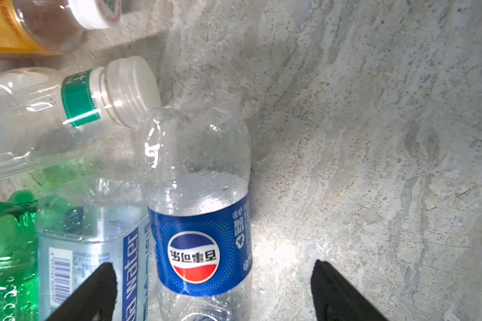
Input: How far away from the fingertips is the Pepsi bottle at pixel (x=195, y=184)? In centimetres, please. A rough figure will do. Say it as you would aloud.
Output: four centimetres
